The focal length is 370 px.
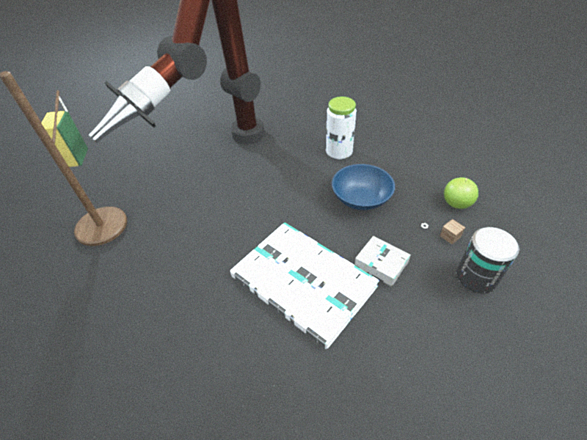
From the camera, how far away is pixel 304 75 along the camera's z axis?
1.30 meters

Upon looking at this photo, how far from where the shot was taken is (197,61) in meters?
0.78

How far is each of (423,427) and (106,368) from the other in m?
0.52

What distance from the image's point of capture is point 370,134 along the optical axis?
3.439ft

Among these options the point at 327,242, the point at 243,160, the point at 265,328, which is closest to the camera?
the point at 265,328

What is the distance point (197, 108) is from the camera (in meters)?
1.18

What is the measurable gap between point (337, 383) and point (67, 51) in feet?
5.45

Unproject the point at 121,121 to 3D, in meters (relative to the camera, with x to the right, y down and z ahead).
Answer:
(-0.342, -0.196, 0.742)

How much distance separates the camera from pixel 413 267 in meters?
0.74

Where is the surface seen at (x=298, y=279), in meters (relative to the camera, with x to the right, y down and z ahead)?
(0.009, 0.113, 0.711)

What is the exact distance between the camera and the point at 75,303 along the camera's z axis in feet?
2.36

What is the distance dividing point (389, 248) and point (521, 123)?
0.64m

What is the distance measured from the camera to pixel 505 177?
0.91m

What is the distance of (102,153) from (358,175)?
709mm

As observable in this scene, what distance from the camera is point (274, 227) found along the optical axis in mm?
828

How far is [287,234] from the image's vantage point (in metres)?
0.79

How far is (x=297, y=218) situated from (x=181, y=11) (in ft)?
1.58

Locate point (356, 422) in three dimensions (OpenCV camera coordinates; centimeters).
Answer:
(9.5, 30.2, 55.8)

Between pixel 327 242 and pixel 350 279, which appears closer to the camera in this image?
pixel 350 279

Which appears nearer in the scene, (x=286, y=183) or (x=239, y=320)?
(x=239, y=320)

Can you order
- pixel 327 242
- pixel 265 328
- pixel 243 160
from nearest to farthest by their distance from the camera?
pixel 265 328
pixel 327 242
pixel 243 160

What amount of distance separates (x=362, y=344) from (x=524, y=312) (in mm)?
300
